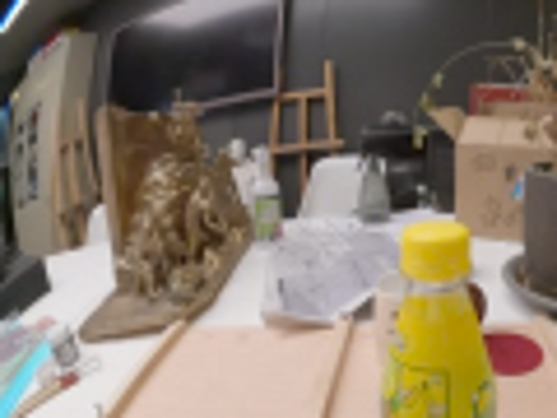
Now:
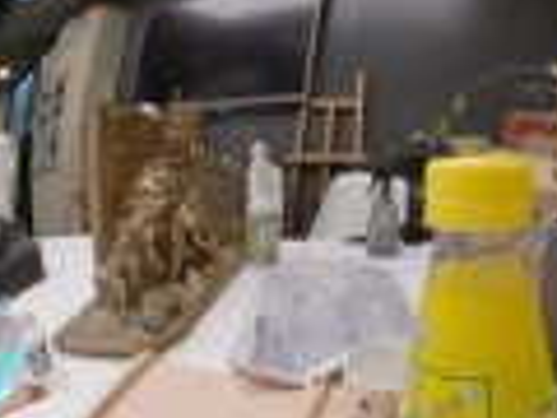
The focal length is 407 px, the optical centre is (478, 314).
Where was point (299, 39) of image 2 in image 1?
[265, 37]
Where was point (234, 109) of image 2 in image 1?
[207, 110]
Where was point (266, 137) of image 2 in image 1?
[241, 134]
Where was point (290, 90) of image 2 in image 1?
[262, 86]
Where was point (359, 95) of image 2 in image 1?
[328, 84]
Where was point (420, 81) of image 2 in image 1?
[385, 64]
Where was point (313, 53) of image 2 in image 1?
[280, 48]
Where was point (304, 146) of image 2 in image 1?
[279, 138]
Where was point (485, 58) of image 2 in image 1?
[446, 36]
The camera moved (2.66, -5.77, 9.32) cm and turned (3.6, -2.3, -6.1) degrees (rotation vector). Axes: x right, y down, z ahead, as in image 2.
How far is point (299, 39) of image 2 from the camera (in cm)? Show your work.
Match in image 1: (265, 37)
Lens distortion: too large to triangulate
Depth: about 183.1 cm
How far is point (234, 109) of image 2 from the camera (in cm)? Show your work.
Match in image 1: (207, 110)
Lens distortion: too large to triangulate
Depth: about 201.9 cm
